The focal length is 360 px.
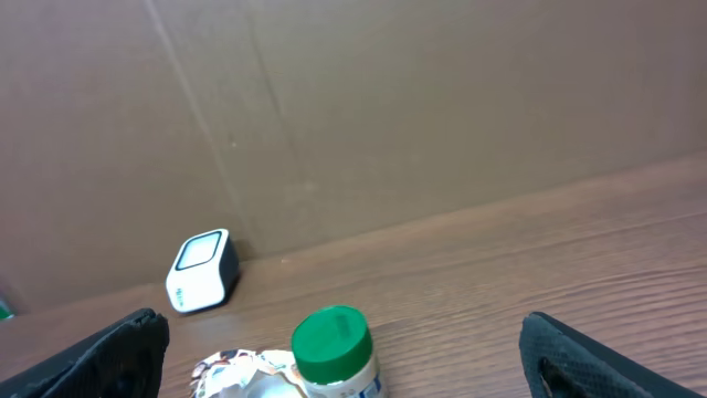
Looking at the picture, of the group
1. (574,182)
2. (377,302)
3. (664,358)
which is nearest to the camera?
(664,358)

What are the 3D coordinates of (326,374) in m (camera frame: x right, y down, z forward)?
(-0.018, 0.134, 0.271)

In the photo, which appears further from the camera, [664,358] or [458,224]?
[458,224]

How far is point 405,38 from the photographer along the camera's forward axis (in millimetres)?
542

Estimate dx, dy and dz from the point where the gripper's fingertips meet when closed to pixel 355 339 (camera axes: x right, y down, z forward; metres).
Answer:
(0.004, 0.076, 0.185)

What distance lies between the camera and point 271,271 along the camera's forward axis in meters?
0.631

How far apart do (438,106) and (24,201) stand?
2.726ft

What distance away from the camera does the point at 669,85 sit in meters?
0.530

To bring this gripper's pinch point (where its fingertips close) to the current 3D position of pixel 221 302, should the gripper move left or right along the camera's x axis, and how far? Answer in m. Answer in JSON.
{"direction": "left", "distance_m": 0.204}

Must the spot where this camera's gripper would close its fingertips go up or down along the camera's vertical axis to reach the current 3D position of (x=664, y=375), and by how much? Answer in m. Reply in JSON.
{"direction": "down", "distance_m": 0.098}

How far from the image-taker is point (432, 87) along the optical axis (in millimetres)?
563

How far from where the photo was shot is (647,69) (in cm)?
52.5

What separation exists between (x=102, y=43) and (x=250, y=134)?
0.924 feet

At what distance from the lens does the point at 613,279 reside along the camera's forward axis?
368 millimetres

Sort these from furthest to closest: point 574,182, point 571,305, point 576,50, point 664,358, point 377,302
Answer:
point 574,182, point 576,50, point 377,302, point 571,305, point 664,358

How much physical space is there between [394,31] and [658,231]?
16.98 inches

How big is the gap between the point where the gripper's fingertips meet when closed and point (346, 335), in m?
0.207

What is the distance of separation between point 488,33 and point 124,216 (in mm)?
734

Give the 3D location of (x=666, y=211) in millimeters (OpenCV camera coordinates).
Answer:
(395, 18, 442)

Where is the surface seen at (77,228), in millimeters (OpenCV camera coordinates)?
(-562, 63, 732)

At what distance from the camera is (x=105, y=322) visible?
2.122ft

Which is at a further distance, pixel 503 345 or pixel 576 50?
pixel 576 50

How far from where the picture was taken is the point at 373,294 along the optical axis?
47.4cm

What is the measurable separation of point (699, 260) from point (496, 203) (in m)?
0.271

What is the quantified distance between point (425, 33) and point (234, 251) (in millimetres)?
482

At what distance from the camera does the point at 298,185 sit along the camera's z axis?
2.114 ft

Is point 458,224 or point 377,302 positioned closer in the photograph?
point 377,302
